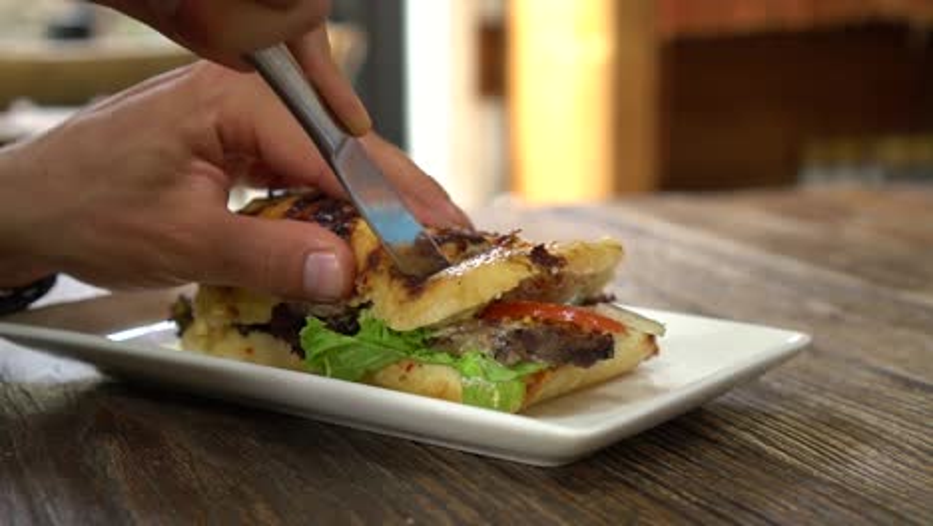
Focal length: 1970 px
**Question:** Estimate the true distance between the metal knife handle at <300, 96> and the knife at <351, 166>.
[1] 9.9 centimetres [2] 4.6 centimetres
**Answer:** [2] 4.6 centimetres

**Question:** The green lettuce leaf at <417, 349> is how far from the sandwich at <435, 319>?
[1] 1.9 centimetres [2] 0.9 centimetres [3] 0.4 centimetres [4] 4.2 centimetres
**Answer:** [1] 1.9 centimetres

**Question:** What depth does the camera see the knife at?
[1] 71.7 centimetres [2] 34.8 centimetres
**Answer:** [1] 71.7 centimetres

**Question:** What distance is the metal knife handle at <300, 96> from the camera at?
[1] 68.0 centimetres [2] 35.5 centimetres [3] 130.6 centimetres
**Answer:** [1] 68.0 centimetres

